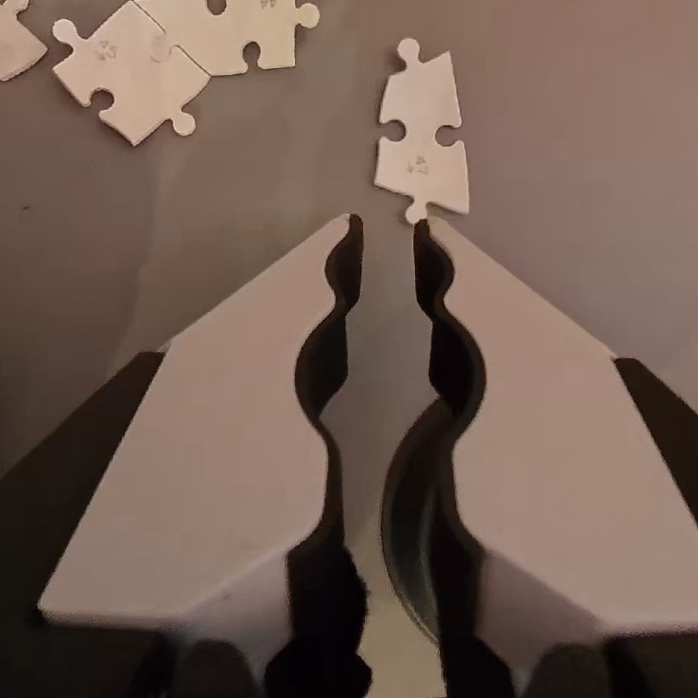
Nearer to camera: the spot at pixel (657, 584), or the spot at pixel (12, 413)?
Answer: spot at pixel (657, 584)
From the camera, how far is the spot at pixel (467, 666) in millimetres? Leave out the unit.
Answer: 196
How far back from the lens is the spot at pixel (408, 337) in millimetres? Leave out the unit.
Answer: 186
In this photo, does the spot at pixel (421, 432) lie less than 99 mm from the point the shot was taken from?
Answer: Nope
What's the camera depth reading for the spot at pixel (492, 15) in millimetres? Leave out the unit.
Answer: 170
